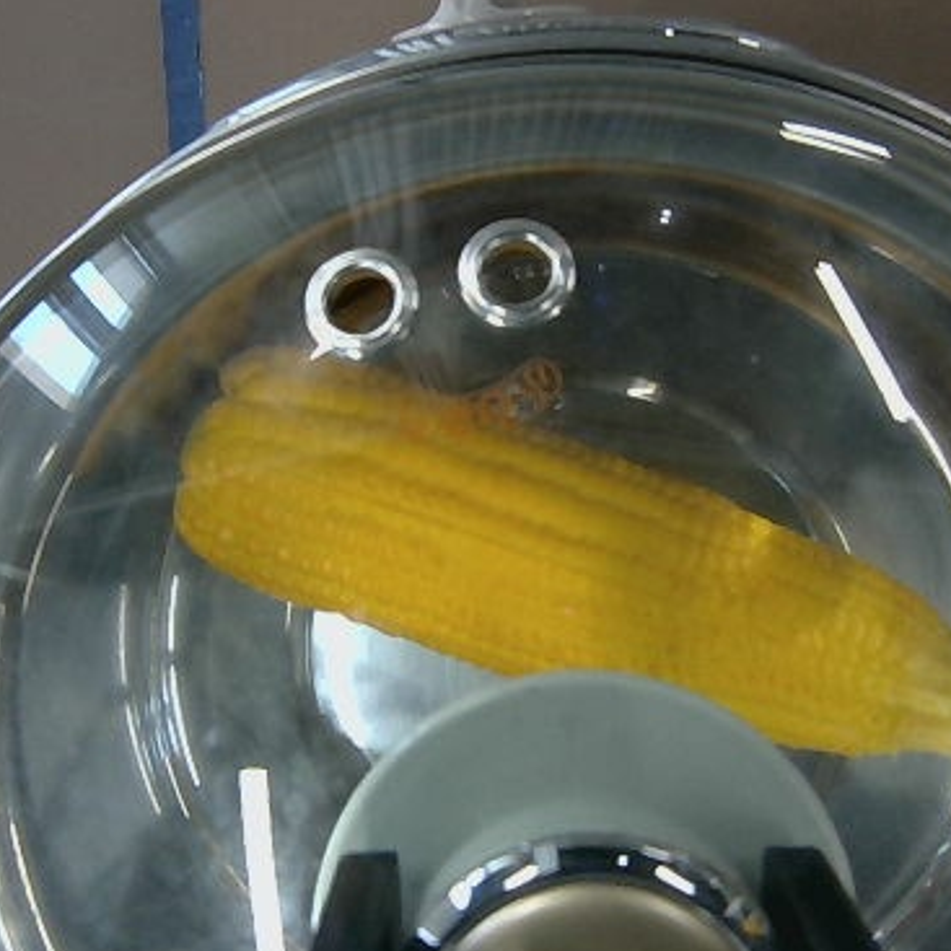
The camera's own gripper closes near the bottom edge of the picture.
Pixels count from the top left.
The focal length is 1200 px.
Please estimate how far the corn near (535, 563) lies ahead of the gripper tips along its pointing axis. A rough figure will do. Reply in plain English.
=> Measured along the approach axis, the fingertips are short of the corn near (535, 563) by 7 cm.
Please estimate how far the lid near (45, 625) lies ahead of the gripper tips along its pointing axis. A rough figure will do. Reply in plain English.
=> Measured along the approach axis, the fingertips are short of the lid near (45, 625) by 7 cm.
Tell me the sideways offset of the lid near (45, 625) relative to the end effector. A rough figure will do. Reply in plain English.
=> The side offset from the fingertips to the lid near (45, 625) works out to 10 cm to the left.
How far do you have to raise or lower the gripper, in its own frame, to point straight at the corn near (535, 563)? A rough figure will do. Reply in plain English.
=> The up/down move of the end effector in its own frame that lines it up with the corn near (535, 563) is 4 cm up.
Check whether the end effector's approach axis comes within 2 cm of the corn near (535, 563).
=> No
